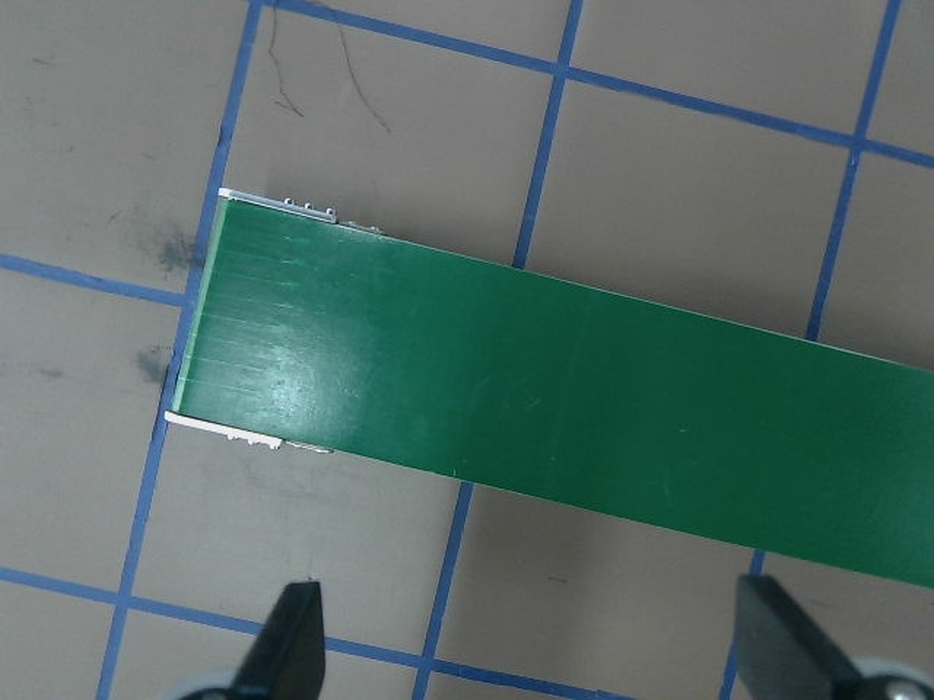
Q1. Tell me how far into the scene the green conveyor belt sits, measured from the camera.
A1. 45.4cm

